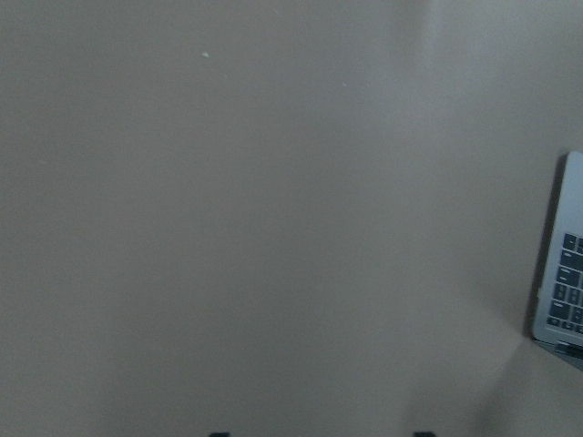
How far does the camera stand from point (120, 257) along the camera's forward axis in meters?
0.347

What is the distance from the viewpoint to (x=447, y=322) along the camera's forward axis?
421mm

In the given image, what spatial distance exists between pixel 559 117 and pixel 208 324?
440 millimetres

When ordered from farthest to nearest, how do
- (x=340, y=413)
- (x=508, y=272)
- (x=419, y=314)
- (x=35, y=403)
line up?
(x=508, y=272)
(x=419, y=314)
(x=340, y=413)
(x=35, y=403)

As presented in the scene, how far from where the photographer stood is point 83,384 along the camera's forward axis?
333 mm

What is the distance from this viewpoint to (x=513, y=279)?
1.457 ft

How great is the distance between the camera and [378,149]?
415mm

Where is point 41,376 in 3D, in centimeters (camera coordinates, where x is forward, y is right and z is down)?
(32.6, -19.3, 12.0)

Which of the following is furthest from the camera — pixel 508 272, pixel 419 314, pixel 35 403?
pixel 508 272

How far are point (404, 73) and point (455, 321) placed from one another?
256mm

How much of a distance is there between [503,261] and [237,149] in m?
0.297

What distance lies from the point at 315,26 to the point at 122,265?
0.926ft

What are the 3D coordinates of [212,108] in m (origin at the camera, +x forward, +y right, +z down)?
(0.376, -0.070, -0.100)

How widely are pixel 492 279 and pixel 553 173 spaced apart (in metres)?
0.142

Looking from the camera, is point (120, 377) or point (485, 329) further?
point (485, 329)

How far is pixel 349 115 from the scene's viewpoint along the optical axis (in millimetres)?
410

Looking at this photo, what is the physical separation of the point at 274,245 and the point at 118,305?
13.9cm

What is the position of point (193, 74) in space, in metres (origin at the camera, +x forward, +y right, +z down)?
(0.374, -0.087, -0.130)

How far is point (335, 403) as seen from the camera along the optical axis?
1.267ft

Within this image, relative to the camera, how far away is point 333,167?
1.319ft

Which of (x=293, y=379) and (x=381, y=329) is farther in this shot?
(x=381, y=329)

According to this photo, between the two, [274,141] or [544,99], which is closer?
[274,141]

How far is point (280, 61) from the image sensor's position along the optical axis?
1.298 feet
